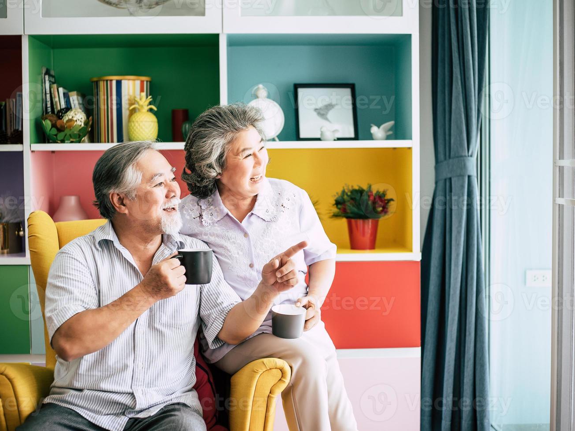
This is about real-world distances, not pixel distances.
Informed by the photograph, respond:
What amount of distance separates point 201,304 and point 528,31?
1572mm

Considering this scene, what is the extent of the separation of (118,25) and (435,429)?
2.30 metres

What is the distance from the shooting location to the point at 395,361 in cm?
230

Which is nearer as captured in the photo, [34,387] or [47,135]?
[34,387]

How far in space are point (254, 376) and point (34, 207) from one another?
1.38 m

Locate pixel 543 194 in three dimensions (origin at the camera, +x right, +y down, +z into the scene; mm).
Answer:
(940, -78, 1976)

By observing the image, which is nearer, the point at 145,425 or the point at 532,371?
the point at 145,425

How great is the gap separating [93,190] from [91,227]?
818mm

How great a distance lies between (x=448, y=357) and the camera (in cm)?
240

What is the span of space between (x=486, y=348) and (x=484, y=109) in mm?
1056

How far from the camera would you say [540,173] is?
1989 mm

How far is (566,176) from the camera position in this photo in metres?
1.79

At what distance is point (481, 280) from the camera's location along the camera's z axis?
2.34 m

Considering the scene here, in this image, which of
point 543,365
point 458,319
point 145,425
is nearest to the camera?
point 145,425

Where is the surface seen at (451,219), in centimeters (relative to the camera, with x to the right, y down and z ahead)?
(73, 2, 242)

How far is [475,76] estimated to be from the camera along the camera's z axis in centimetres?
229

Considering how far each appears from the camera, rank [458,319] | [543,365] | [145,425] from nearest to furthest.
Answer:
[145,425]
[543,365]
[458,319]

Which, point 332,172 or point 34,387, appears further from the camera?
point 332,172

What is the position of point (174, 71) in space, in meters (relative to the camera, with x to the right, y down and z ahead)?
(-0.54, -0.69, 2.60)

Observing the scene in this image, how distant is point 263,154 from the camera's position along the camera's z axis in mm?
1776

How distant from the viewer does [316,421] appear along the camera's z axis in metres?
1.50

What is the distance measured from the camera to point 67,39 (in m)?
2.36

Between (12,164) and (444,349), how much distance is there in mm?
2218
